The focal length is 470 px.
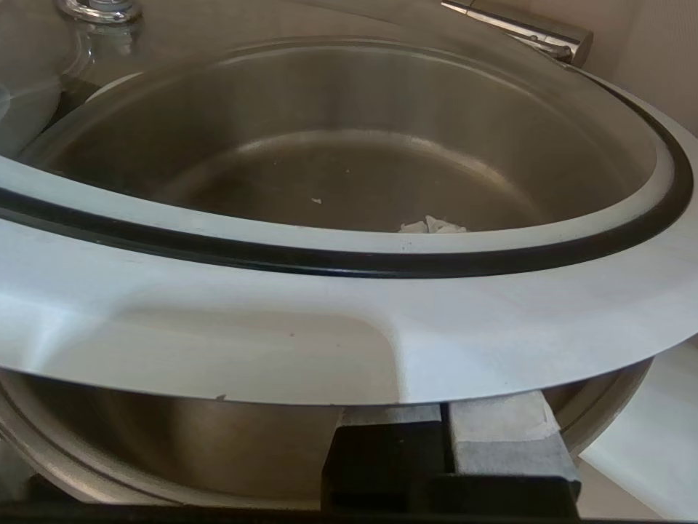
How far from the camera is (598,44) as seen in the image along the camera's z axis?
1.030ft

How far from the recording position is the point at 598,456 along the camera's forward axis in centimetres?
16.9

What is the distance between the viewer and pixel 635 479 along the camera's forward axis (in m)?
0.162

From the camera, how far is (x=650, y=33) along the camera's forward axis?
0.960ft

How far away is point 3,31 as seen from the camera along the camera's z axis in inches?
16.74
